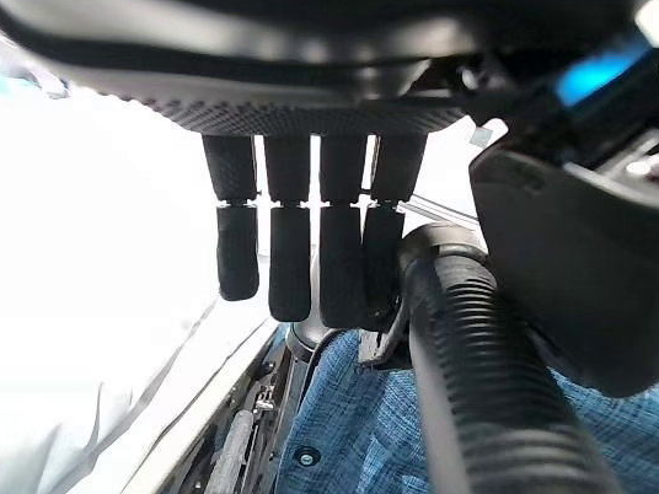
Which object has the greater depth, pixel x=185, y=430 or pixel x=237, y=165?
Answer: pixel x=185, y=430
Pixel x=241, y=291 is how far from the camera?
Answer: 123 mm
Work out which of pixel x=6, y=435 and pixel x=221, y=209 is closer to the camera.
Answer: pixel x=221, y=209
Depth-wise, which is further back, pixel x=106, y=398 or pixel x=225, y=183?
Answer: pixel x=106, y=398
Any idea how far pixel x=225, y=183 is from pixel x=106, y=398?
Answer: 200 mm
